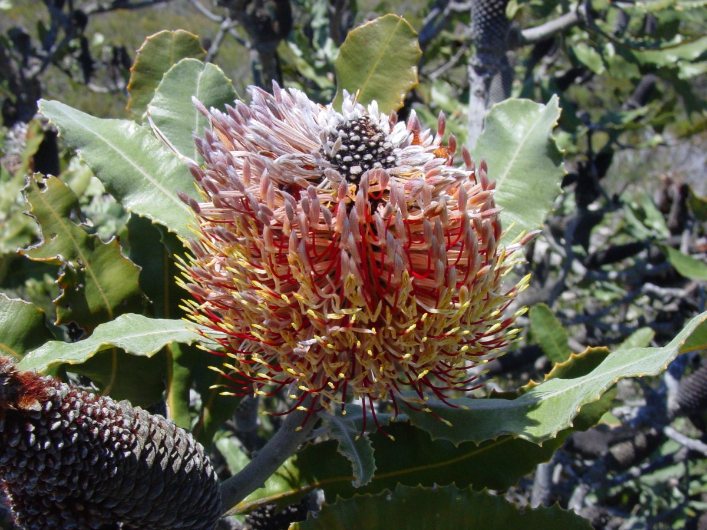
What's the distance to the spot at 5,411 from the camera position, in m? Leave out the unit. Answer: 0.200
Check which of the dark flower center and the bare branch at 551,27 is farther from the camera. Answer: bare branch
Let me know the depth of the leaf with toothed margin at 413,463. Use m. Leave out the unit. Answer: 0.275
Kindly provide the distance between the dark flower center at 360,149 and the gray stem at 268,457. Use m. Leave out the unit. Answer: 0.090
Depth estimate for the gray stem at 268,457, please. Use m. Leave out the unit. Answer: 0.261
Estimate how far from the lens the spot at 87,287 is. Use m. Leave out the unit. Answer: 0.268
